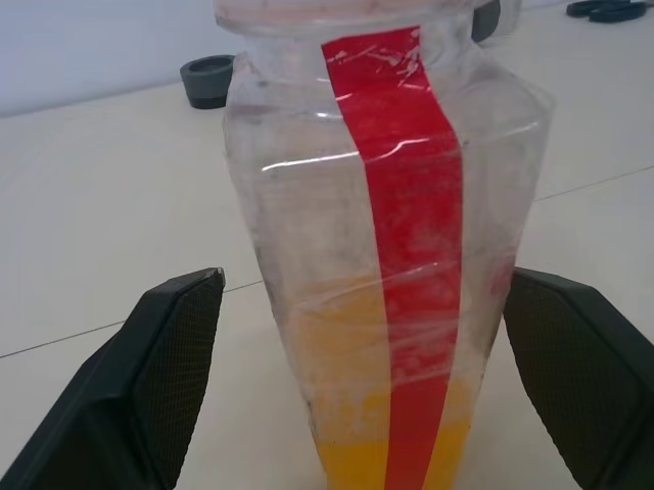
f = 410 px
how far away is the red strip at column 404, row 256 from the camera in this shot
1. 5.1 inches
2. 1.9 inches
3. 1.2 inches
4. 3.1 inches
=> 4. 3.1 inches
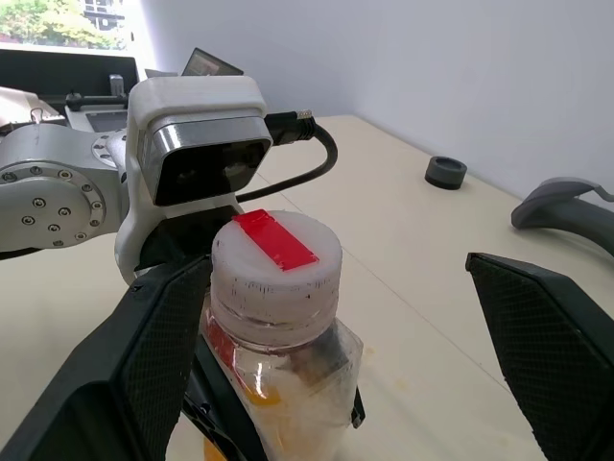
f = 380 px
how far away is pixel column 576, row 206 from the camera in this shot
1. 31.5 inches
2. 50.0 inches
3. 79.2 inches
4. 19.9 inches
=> 4. 19.9 inches
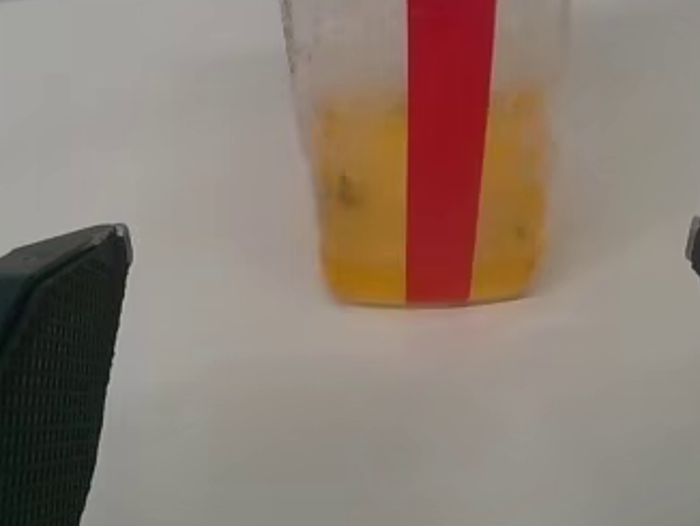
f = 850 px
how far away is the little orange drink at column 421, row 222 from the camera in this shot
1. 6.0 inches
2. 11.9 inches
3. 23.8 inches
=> 1. 6.0 inches
